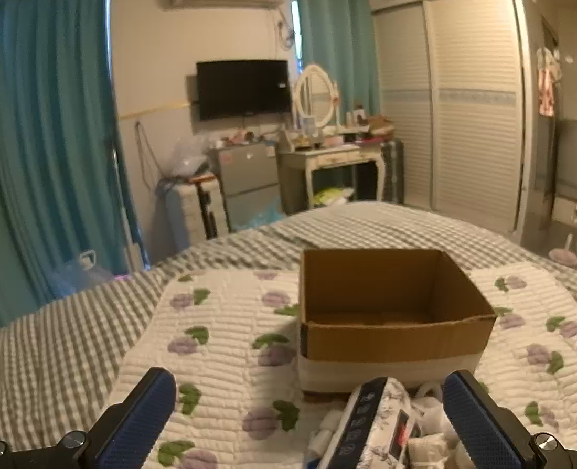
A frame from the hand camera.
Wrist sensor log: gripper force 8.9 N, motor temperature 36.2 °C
**Question:** please estimate depth for point (538, 183)
Tell me briefly.
**Answer:** Around 2.0 metres.

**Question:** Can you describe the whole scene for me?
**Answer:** This is a bedroom with a bed in the foreground, covered by a checked cloth and a quilted mat with a floral pattern. A cardboard box and some white items sit on the bed, close to the gripper. Behind it are blue-green curtains, a wall-mounted television, a dressing table with an oval mirror and a white wardrobe.

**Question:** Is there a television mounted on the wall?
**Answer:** Yes, a black television is mounted on the wall.

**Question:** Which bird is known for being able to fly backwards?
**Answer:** The hummingbird

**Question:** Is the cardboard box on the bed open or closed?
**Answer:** The cardboard box is open at the top.

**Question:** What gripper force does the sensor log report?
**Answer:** The log reports a gripper force of 8.9 N.

**Question:** What's the camera's distance to the point at (370, 447)? Answer in a sentence.
**Answer:** Its depth is about 0.2 metres.

